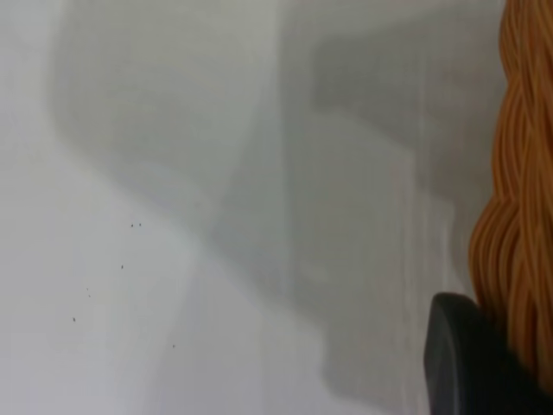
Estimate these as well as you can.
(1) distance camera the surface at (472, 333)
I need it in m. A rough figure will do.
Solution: I'd estimate 0.11 m.
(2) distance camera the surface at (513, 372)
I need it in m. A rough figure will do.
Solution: I'd estimate 0.10 m.
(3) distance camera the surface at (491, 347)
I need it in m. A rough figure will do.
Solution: I'd estimate 0.10 m.
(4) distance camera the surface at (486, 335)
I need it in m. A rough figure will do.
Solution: I'd estimate 0.11 m.
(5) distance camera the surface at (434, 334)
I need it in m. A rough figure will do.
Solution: I'd estimate 0.12 m.
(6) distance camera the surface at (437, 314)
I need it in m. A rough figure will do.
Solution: I'd estimate 0.12 m.
